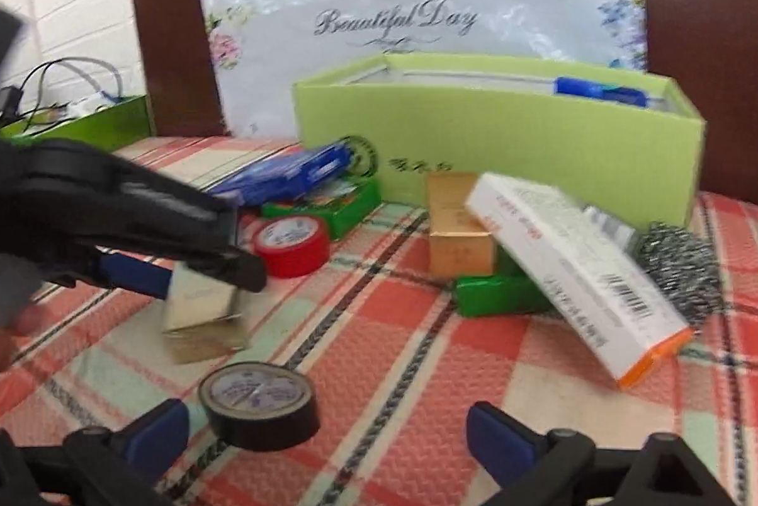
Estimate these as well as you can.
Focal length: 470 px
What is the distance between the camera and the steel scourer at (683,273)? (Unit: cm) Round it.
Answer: 18 centimetres
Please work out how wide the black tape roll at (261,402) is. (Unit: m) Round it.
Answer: 0.04 metres
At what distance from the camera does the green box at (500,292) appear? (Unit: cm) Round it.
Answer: 21 centimetres
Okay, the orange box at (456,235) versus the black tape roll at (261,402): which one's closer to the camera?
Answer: The black tape roll
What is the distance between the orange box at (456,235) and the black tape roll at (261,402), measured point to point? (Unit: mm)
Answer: 114 millimetres
